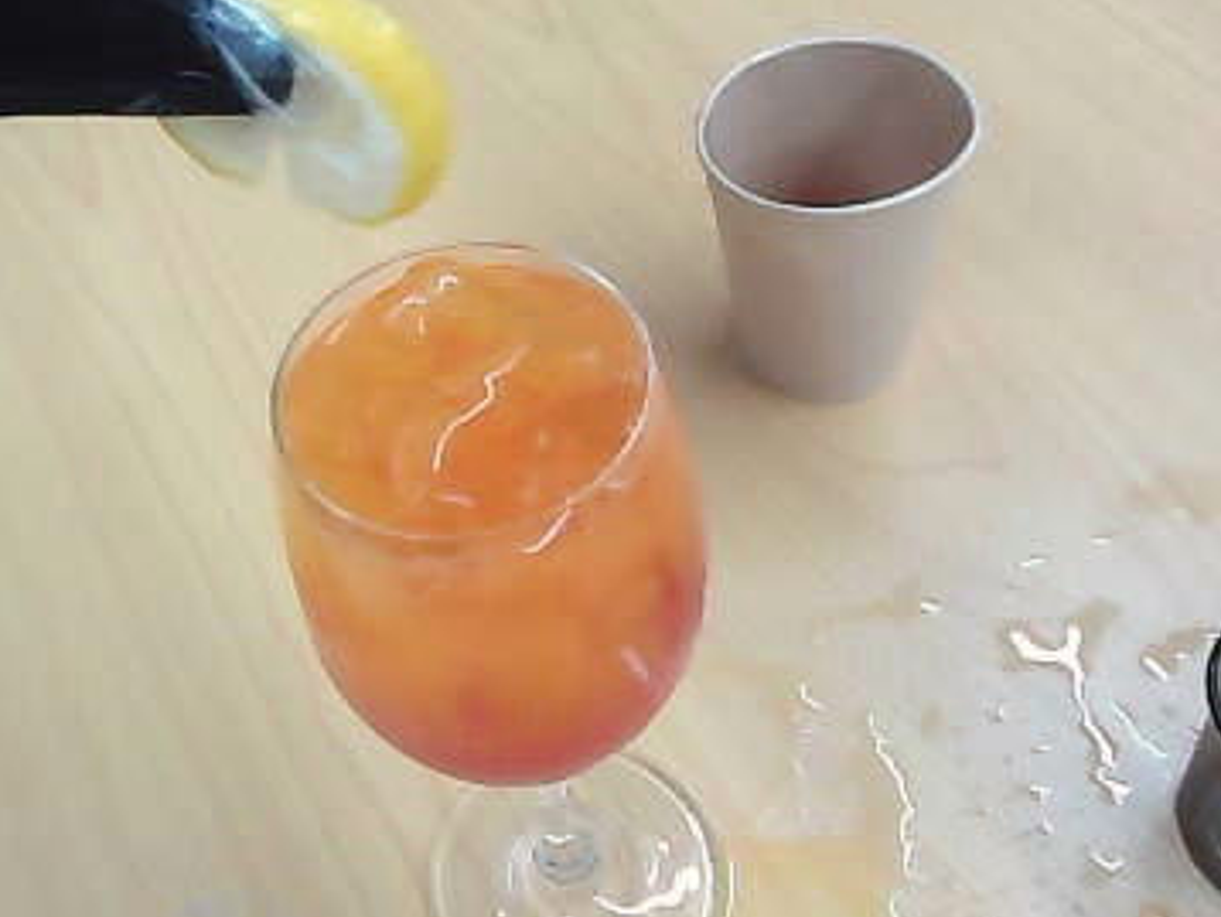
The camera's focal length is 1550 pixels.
With sorted(objs, key=lambda o: o.x), would the beige paper cup appear before or after a detection at the image's centre column?
After
Compared with the orange-over-red drink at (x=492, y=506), does the beige paper cup have more room between it and the photo's top edge?
No
Pulling the beige paper cup toward the side edge of the photo it's farthest from: left or right?
Left
If a point cloud filter discards everything beyond a cutoff distance, which of the orange-over-red drink or the beige paper cup could survive while the other is cut?
The orange-over-red drink
